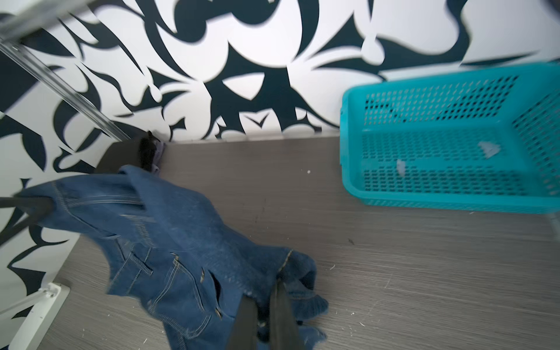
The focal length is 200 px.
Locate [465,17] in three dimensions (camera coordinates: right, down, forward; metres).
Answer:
(0.318, -0.241, 0.320)

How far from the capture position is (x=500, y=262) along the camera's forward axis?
30.9 centimetres

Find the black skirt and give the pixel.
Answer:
(146,152)

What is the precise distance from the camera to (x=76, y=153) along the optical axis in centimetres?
67.8

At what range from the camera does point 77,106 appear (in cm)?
66.6

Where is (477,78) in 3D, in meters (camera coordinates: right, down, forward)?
(0.395, -0.174, 0.373)

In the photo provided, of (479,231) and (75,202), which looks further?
(479,231)

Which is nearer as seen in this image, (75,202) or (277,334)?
(277,334)

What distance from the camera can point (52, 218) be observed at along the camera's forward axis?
0.803 feet

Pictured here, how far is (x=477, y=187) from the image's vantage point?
0.365m

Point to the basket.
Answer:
[351,136]

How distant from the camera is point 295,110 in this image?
1.768ft

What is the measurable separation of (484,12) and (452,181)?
0.862 ft

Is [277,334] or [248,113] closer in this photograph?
[277,334]

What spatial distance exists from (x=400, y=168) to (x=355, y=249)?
19.7 cm

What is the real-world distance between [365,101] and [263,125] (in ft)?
0.942

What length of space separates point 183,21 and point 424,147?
58.3cm

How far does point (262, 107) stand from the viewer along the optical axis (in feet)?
1.825

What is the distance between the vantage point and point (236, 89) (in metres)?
0.528
